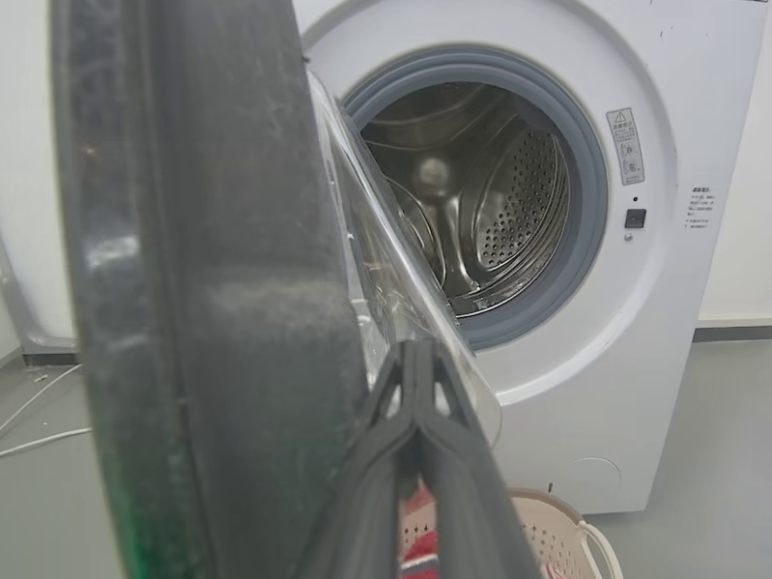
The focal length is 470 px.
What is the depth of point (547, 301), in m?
0.59
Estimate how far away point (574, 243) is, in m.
0.56
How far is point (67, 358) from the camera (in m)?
1.17
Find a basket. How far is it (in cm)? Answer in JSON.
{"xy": [560, 535], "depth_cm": 58.1}
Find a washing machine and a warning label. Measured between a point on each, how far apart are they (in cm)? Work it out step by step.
Washing machine: at (543, 101), depth ≈ 48.3 cm
Warning label: at (620, 120), depth ≈ 49.9 cm
Difference across the image ≈ 8.7 cm
Depth difference = 49.9 - 48.3 = 1.6 cm
Distance = √(difference across the image² + depth difference²) = √(8.7² + 1.6²) = 8.8 cm
